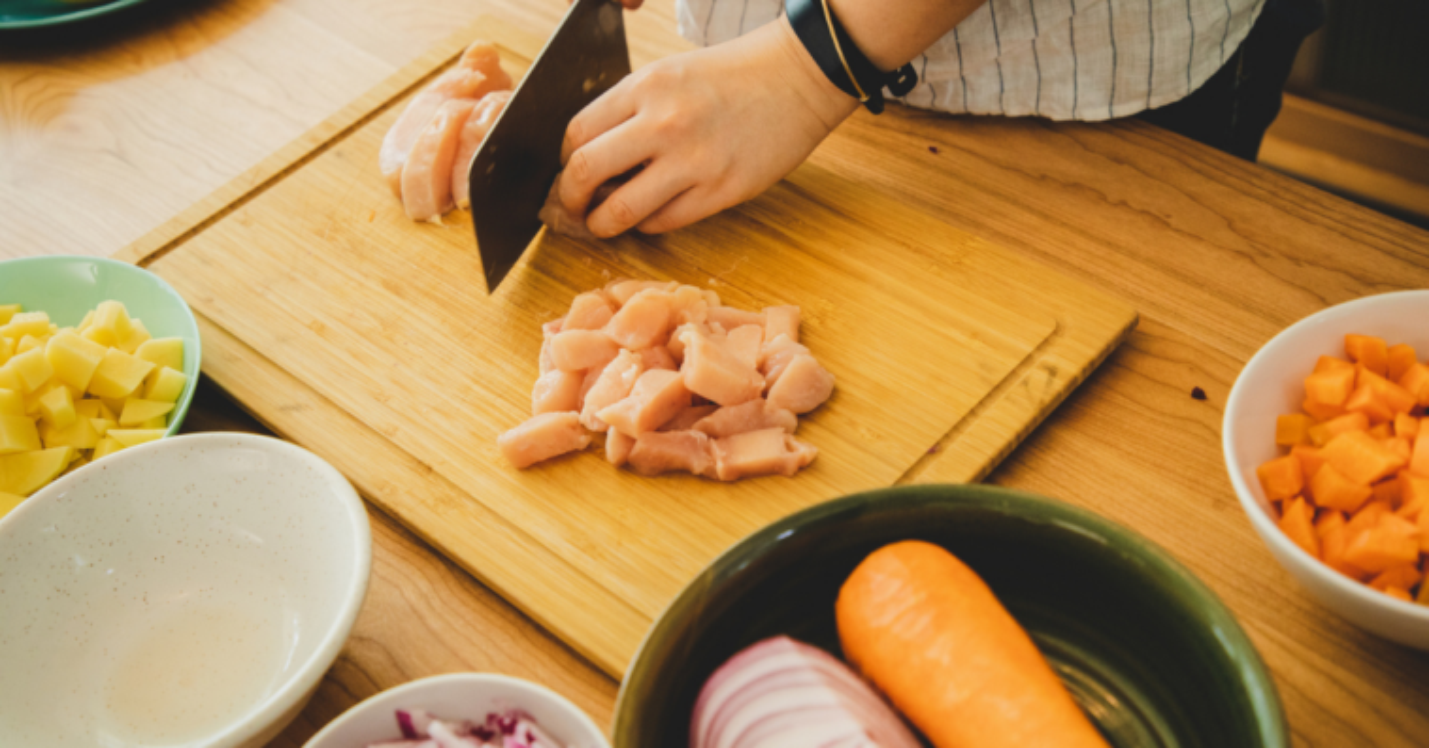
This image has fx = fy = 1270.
Input: Checking: how far is the raw chicken pieces at (672,383) from the wooden cutting board at (470,360)?
1: 53 mm
2: 104 mm
3: 14 mm
4: 27 mm
Output: 2: 104 mm
Input: the depth at the wooden cutting board?
1: 1126 mm
2: 4213 mm
3: 2178 mm
4: 582 mm
Output: 4: 582 mm
Input: Is the raw chicken pieces at (672,383) in excess of 800 mm from the lens?
1: Yes
2: No
Output: 2: No
Input: The point at (945,411): more than 770 mm from the lens or not?
1: No
2: Yes
Output: 1: No
Input: What's the camera's distance to the point at (377,25)?
1: 798 mm
2: 400 mm
3: 1594 mm
4: 3183 mm
Output: 1: 798 mm
Input: distance from the point at (611,447) to the point at (768,87)?
1: 739 mm
2: 1442 mm
3: 194 mm
4: 379 mm
Output: 3: 194 mm
Input: Does the point at (611,447) fall at a range of less than 230 mm from the camera?
1: Yes
2: No
Output: 2: No
